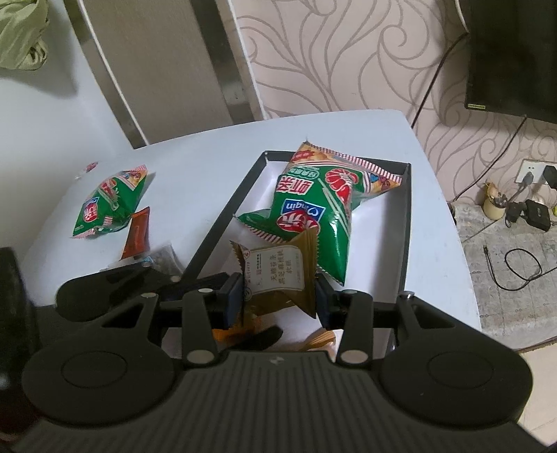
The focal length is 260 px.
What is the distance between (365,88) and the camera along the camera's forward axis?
482mm

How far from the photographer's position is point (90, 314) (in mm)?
138

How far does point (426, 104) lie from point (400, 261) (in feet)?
1.47

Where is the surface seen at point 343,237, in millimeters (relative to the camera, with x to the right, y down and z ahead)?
(52, 13, 195)

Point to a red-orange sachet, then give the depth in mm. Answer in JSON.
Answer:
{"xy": [138, 231], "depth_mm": 323}

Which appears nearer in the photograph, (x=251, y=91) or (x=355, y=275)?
(x=355, y=275)

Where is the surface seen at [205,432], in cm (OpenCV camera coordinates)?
(-1.2, 3.8, 3.4)

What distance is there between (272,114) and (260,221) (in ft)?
1.41

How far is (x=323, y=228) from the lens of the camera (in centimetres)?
19.4

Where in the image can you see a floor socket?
[536, 171]

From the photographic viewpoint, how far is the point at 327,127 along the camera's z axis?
40.3cm

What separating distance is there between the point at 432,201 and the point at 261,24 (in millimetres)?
444

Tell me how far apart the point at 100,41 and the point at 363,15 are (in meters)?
0.58

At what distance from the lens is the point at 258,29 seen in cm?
42.1

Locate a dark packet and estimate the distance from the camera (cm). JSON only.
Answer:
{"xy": [165, 260], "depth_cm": 27.1}

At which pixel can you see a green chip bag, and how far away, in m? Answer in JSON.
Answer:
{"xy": [313, 212], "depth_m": 0.198}

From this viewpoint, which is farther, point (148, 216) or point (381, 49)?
point (381, 49)

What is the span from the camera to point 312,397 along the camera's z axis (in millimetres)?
43

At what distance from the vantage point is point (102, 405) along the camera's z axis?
0.03 meters

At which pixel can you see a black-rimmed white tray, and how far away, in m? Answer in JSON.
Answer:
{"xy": [229, 207], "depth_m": 0.265}

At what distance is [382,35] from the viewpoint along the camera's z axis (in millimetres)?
379

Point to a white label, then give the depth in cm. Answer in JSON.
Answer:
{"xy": [278, 268], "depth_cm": 13.2}

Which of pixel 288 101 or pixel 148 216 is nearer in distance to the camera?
pixel 148 216
